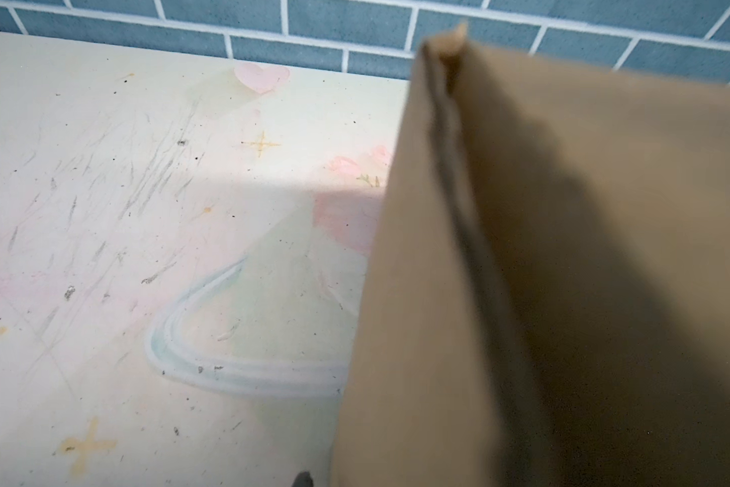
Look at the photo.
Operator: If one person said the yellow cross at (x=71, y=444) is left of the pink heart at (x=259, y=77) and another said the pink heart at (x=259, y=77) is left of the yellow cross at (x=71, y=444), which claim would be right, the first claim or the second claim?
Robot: the first claim
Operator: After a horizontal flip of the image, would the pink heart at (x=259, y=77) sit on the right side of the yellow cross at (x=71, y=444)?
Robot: no
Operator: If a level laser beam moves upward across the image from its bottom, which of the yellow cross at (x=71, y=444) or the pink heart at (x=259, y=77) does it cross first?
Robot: the yellow cross
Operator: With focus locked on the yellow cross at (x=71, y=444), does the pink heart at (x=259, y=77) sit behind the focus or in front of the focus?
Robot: behind the focus
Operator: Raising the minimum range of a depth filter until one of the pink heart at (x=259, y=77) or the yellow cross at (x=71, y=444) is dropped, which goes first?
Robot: the yellow cross
